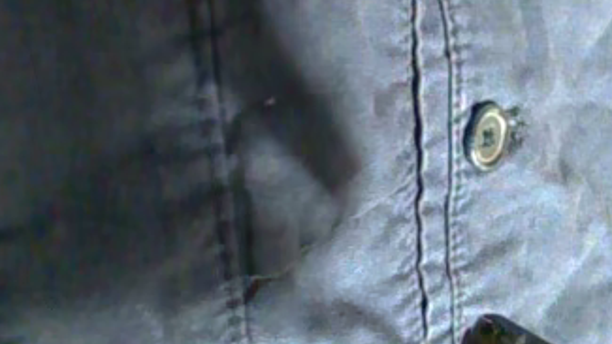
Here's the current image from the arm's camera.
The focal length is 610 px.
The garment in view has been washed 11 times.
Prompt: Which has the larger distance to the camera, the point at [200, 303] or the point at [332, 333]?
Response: The point at [332, 333] is farther.

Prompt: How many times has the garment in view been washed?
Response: The garment has been washed 11 times.

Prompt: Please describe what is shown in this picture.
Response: The picture is a close-up of a greyish-blue garment with vertical stitched seams and a round fastening, partly covered by shadow on the left, with a small dark object at the bottom edge.

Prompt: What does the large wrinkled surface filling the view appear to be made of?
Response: Woven fabric.

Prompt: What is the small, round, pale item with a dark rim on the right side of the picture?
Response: A button.

